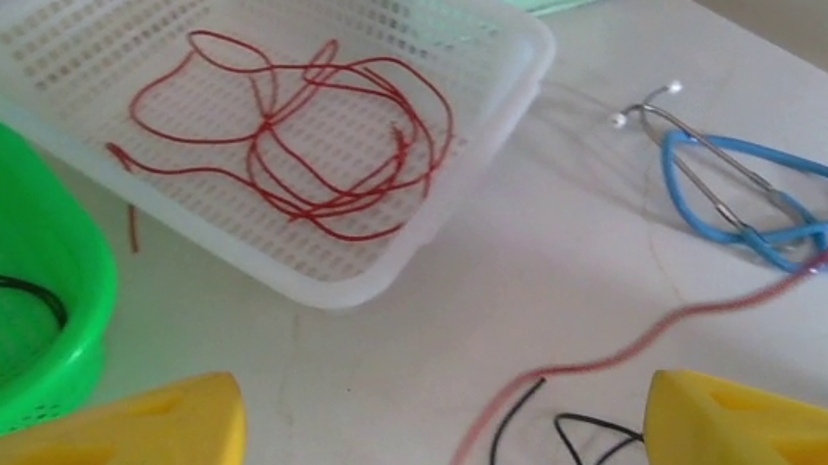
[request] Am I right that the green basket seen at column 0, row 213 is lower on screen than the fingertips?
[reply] No.
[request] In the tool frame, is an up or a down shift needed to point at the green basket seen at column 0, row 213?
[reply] Shift down.
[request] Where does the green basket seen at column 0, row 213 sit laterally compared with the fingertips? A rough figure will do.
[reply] It comes to 30 cm to the left.
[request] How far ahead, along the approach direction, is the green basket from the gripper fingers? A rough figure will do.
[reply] About 30 cm, forward only.
